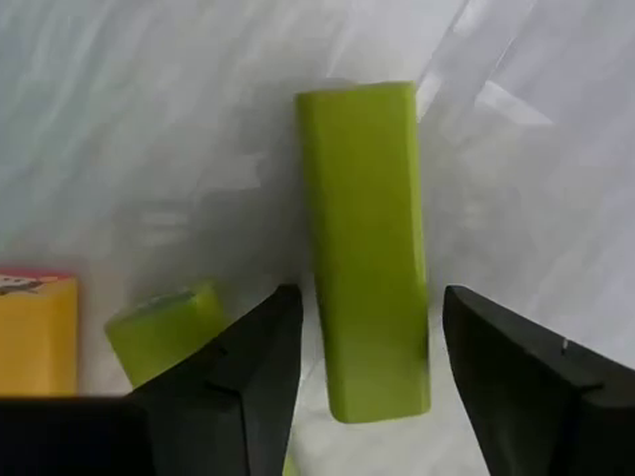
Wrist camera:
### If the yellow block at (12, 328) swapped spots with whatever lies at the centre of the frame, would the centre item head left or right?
Left.

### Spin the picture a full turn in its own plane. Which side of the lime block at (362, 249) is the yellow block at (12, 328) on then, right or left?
Left.

